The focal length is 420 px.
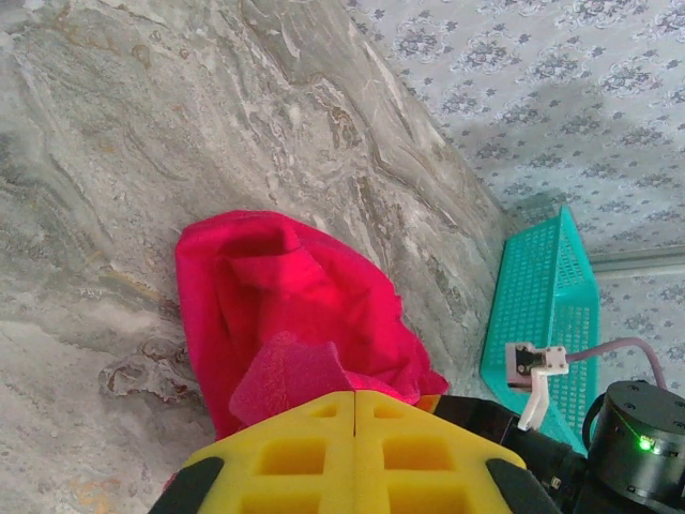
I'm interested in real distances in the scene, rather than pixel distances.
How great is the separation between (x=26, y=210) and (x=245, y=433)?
227 mm

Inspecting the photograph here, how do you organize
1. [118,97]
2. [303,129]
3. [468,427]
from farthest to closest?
[303,129] → [468,427] → [118,97]

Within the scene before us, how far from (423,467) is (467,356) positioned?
557 mm

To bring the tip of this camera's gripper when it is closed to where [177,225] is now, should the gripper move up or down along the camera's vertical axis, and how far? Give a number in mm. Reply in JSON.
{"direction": "up", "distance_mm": 57}

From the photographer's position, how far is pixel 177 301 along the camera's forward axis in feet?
0.932

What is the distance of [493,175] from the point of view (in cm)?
72.8

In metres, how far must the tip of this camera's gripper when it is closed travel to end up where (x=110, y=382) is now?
0.213

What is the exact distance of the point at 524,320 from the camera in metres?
0.604

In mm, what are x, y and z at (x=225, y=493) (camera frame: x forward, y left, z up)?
(55, 16, -31)

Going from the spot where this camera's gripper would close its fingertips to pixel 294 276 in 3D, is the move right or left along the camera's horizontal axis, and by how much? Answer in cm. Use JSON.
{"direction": "left", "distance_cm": 3.8}

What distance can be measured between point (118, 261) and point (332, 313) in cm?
16.3

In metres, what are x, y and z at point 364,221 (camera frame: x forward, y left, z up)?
(0.453, -0.018, 0.039)

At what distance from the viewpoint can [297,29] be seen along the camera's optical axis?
16.05 inches

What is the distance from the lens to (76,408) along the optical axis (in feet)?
0.762

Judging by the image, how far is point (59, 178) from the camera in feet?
0.784

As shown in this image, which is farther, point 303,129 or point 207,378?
point 303,129

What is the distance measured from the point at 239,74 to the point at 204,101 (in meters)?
0.047

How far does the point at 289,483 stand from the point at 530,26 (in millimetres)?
555

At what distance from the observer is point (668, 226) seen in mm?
761

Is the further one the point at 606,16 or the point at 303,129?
the point at 606,16

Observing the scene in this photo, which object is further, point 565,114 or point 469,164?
point 469,164

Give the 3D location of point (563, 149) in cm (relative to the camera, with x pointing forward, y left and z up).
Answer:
(64.0, -33.1, 16.6)

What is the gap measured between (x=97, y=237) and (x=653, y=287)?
38.18 inches

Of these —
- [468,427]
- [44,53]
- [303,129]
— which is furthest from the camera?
[303,129]

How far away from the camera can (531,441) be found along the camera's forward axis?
0.333 m

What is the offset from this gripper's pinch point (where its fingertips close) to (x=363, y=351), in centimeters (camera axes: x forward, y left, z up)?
(26.6, -1.2, -4.5)

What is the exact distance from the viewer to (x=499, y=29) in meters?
0.486
